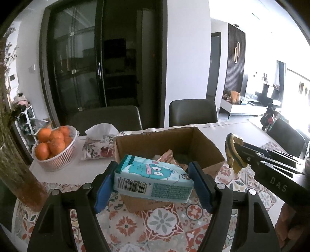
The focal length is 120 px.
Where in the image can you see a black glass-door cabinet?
[77,64]

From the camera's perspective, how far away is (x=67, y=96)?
4.018 feet

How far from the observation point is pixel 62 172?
1.149ft

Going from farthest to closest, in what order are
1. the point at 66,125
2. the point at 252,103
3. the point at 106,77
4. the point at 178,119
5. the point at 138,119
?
the point at 252,103 → the point at 66,125 → the point at 106,77 → the point at 178,119 → the point at 138,119

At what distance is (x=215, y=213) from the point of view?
53 millimetres

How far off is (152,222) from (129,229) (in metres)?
0.062

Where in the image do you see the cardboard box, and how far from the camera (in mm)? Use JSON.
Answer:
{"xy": [166, 147], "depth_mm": 355}

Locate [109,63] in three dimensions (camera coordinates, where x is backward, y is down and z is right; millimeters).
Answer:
(-1228, -837, -541)

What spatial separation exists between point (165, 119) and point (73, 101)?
50.84 inches

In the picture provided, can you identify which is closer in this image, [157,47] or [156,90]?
[157,47]

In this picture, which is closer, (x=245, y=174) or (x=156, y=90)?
(x=245, y=174)

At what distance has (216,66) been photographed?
7.793 ft

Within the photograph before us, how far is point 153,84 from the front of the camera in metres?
1.523

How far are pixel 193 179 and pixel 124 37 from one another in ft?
5.292

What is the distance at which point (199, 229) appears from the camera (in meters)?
0.217

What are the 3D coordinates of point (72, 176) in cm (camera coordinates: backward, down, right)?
(-34.6, 16.6, -30.1)

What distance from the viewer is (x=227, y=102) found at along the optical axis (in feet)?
7.391

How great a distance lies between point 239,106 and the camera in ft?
7.164

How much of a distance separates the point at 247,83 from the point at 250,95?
43.1cm
